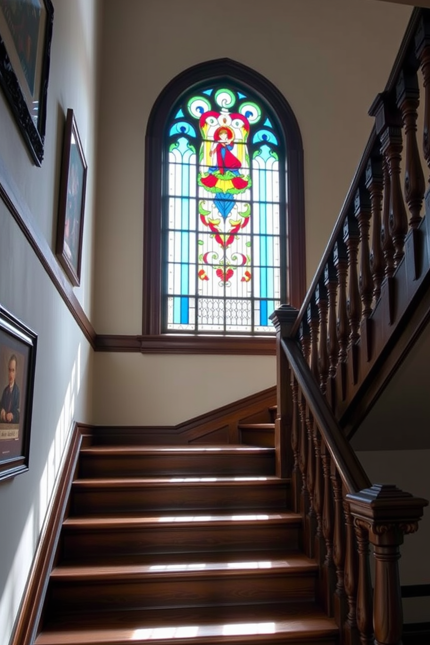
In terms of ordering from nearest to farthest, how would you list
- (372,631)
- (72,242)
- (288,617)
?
1. (372,631)
2. (288,617)
3. (72,242)

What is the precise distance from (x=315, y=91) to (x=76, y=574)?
4556 millimetres

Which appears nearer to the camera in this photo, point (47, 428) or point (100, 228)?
point (47, 428)

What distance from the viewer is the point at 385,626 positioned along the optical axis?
175 cm

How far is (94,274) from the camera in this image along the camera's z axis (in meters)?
4.52

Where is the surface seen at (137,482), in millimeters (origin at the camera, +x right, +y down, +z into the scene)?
(-404, 838, 2889)

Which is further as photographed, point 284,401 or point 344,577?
point 284,401

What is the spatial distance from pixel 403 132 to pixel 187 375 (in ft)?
9.67

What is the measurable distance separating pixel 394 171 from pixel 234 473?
191 cm

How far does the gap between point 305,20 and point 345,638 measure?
203 inches

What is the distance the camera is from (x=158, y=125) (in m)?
4.92

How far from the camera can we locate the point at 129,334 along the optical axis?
4.50 metres

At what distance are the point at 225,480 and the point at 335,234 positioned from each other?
1.39 meters

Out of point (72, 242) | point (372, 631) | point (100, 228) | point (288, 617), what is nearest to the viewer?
point (372, 631)

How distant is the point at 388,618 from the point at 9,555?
1.24 m

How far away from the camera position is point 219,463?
325 cm

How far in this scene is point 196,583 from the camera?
237 cm

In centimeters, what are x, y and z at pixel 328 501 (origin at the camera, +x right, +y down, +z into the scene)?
(49, 77, 237)

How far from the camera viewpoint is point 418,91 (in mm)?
2071

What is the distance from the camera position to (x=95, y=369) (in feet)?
14.3

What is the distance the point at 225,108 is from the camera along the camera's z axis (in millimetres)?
5171

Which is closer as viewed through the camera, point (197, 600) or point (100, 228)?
point (197, 600)

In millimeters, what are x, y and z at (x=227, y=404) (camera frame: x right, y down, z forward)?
(101, 649, 4366)
